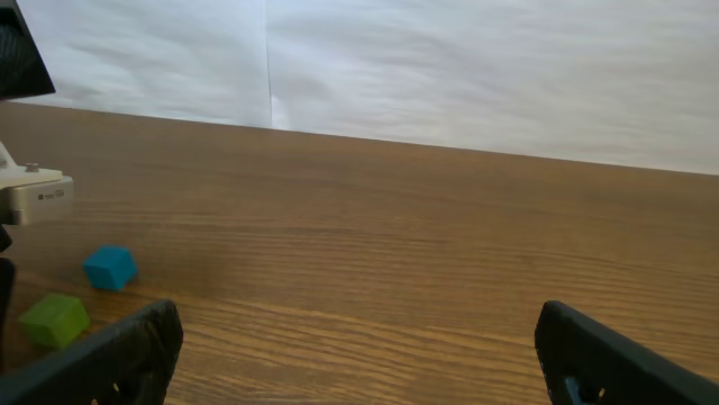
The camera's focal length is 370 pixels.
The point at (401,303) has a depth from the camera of 327 millimeters.
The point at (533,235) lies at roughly 424 millimeters from the camera.
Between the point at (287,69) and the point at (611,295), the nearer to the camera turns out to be the point at (611,295).
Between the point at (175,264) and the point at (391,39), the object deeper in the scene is the point at (391,39).
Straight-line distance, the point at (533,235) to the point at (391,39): 343 millimeters.
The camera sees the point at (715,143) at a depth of 557 millimeters.
